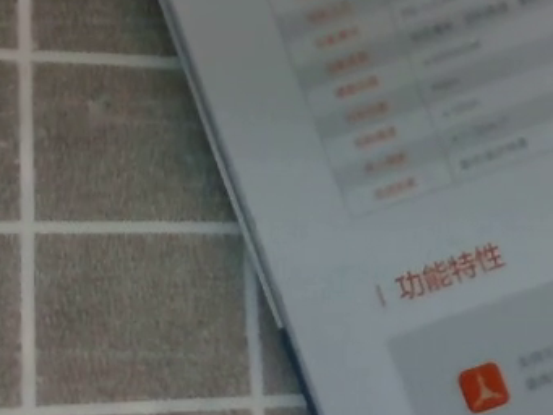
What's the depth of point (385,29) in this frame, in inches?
Maybe 9.3 in.
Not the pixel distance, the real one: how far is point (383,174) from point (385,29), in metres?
0.035 m
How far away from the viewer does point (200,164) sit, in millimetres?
Estimated at 233 mm.
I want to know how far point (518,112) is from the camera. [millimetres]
About 233 mm.
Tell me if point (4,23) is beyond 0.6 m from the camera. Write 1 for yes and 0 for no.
0
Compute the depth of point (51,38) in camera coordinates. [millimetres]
Point (51,38) sits about 234 mm away.
